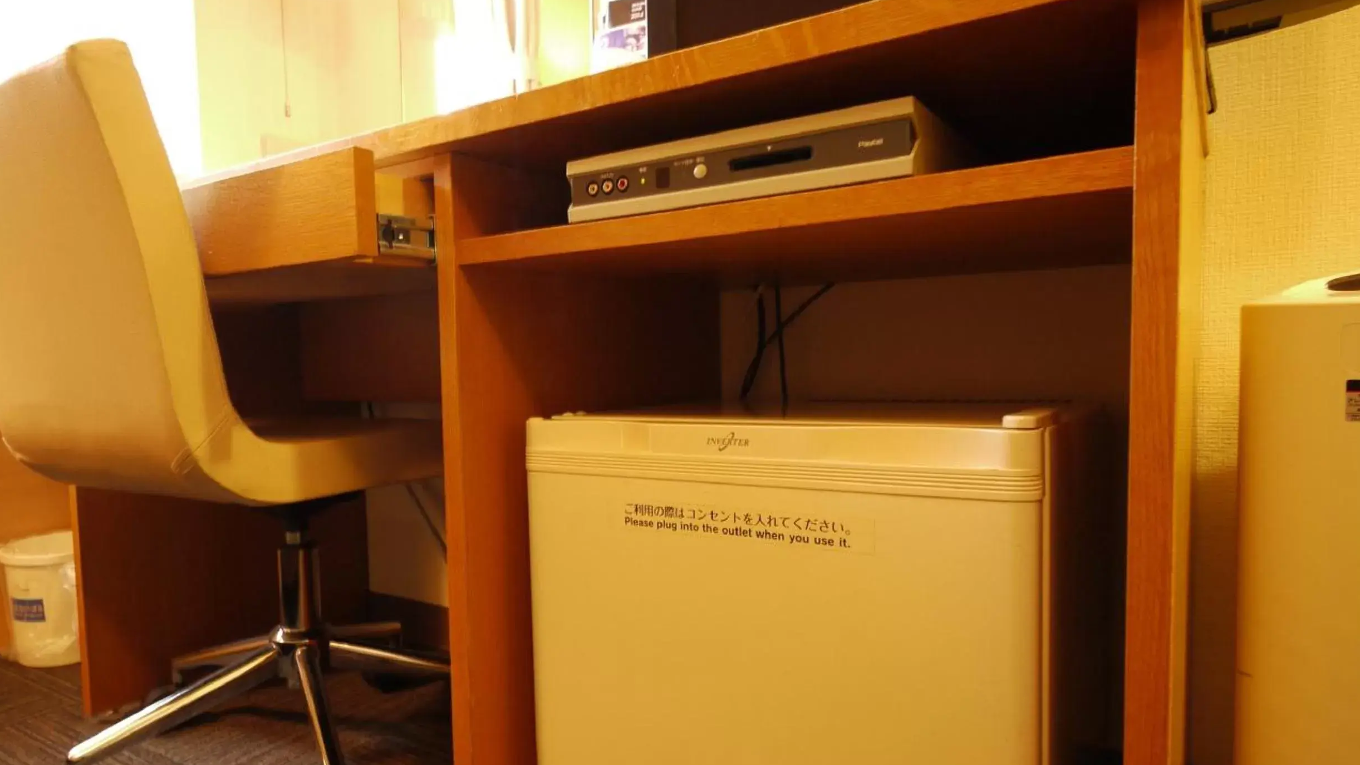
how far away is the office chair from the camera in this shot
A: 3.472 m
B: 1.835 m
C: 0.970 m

C

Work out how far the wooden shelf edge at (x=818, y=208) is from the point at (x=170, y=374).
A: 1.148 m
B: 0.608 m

B

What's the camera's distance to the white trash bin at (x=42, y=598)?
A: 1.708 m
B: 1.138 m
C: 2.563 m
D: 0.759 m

A

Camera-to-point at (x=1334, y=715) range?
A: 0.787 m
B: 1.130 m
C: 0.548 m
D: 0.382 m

A

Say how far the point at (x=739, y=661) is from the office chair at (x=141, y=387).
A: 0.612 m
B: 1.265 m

A

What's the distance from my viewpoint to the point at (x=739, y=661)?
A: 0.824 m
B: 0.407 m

A

